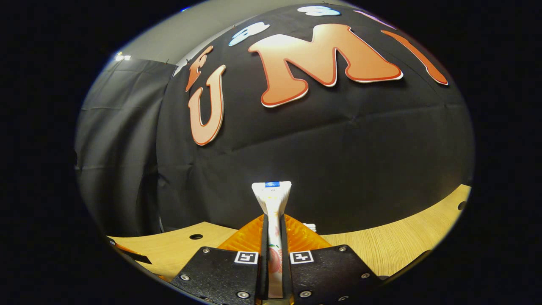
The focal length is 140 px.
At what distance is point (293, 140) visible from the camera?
0.28m

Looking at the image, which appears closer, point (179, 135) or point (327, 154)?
point (327, 154)

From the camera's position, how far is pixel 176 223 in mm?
502

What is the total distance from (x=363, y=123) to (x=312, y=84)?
138 mm

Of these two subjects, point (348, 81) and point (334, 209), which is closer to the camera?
point (348, 81)

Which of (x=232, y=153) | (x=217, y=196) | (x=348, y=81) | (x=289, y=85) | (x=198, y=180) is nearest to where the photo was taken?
(x=348, y=81)

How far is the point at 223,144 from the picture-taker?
389 mm

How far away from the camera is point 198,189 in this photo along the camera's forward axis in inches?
20.07

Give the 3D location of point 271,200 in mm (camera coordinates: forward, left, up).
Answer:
(147, 1, -56)

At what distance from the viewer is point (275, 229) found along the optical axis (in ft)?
0.34

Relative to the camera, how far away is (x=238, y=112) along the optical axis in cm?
34.8

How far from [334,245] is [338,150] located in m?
0.25

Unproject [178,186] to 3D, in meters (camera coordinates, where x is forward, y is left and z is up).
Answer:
(0.528, 0.460, -0.164)

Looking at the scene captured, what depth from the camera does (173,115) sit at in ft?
1.87

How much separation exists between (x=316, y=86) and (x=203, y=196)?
57.8 centimetres

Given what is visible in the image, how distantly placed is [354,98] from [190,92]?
2.299ft

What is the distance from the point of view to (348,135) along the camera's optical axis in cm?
22.4

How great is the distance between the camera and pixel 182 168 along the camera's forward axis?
21.24 inches

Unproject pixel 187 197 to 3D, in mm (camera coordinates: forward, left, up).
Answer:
(526, 405, -220)

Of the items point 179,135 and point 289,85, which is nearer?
point 289,85

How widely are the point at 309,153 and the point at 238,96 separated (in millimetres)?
267

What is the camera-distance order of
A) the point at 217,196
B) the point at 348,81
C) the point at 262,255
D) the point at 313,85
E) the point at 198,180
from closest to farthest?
the point at 262,255 < the point at 348,81 < the point at 313,85 < the point at 217,196 < the point at 198,180

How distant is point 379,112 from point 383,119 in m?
0.02
